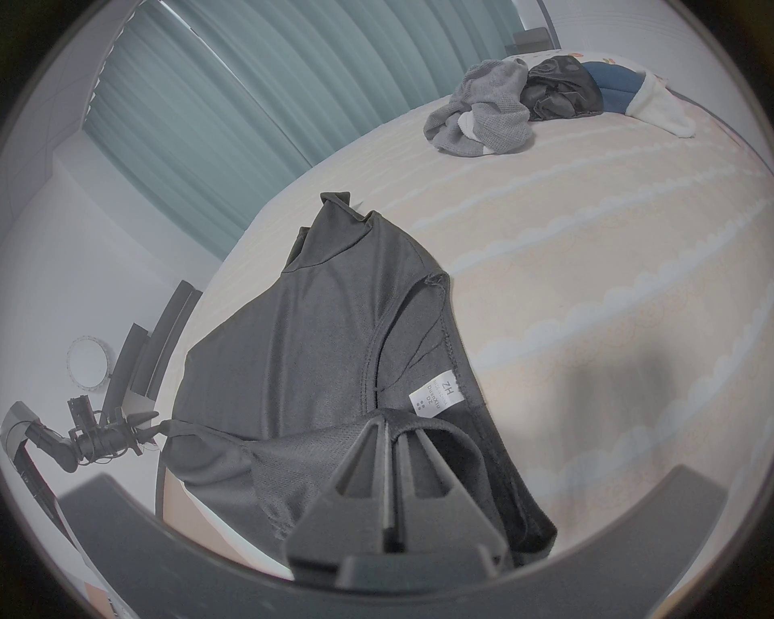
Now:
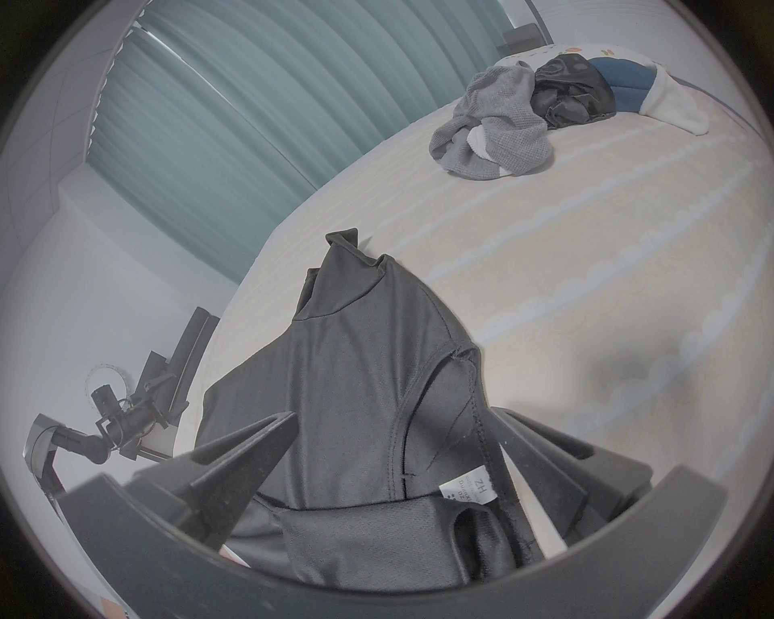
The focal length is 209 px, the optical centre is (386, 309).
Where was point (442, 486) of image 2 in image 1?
[411, 394]
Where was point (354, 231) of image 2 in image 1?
[347, 194]
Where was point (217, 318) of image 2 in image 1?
[200, 292]
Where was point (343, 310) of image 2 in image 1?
[331, 260]
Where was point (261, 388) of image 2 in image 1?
[245, 337]
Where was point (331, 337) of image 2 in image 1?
[318, 282]
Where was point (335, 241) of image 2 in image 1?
[329, 198]
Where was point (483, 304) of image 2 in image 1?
[455, 246]
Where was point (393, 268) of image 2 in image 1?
[379, 222]
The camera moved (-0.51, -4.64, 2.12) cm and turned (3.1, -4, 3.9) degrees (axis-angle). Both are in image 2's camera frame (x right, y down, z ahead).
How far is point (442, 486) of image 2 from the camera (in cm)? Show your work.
Match in image 1: (411, 394)
Lens distortion: too large to triangulate
Depth: about 10.0 cm
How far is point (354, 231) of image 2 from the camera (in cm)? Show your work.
Match in image 1: (347, 194)
Lens distortion: too large to triangulate
Depth: about 28.6 cm
